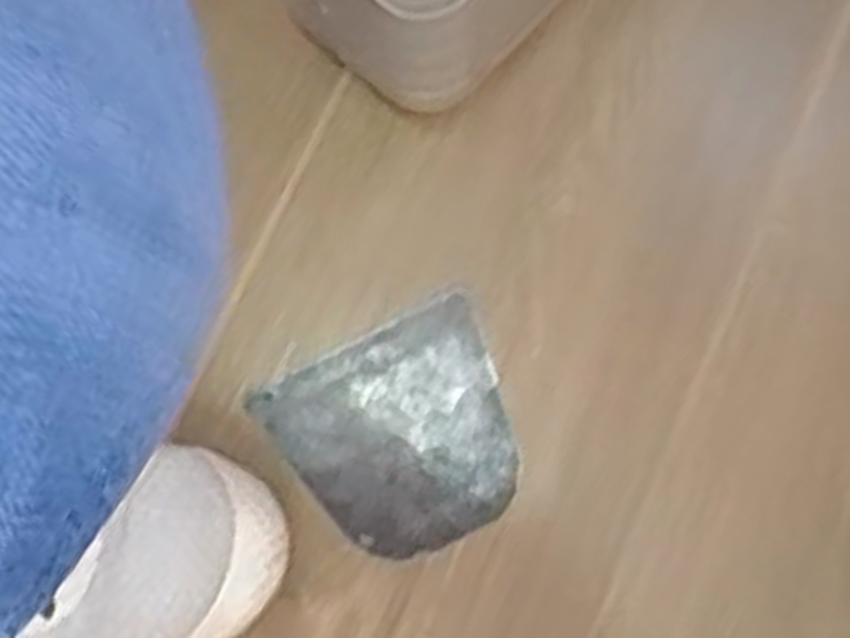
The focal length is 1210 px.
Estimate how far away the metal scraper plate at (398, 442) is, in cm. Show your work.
Opposite edges: (251, 415), (470, 302)
Physical size ≈ 10.7 cm
Size in the image = sqrt((470 - 251)^2 + (415 - 302)^2) = 246 px
Depth = focal length * physical size / size in the image = 1210 * 10.7 / 246 = 52.6 cm
